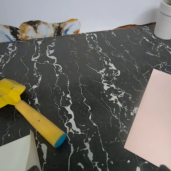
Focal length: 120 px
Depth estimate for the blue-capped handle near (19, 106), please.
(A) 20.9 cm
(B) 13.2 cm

(A)

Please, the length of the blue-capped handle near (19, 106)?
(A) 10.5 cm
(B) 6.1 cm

(A)

